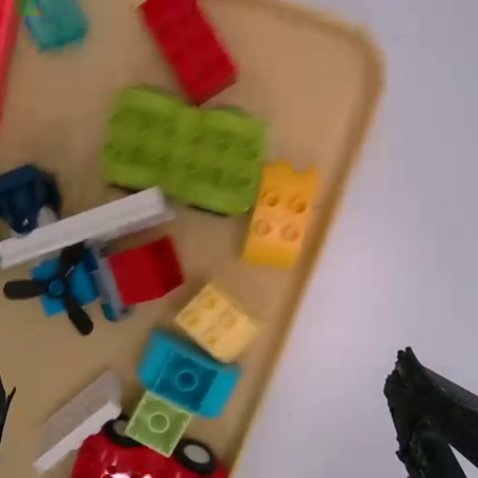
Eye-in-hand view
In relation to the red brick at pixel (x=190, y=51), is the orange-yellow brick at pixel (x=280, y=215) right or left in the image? right
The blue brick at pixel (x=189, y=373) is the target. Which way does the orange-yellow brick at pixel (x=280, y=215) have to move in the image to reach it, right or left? left
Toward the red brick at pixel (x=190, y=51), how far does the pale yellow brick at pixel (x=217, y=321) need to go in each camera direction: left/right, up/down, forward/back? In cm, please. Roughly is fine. left by 2 centimeters, then up by 16 centimeters, then back by 1 centimeter
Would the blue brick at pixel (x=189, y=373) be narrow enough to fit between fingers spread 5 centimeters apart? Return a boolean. true
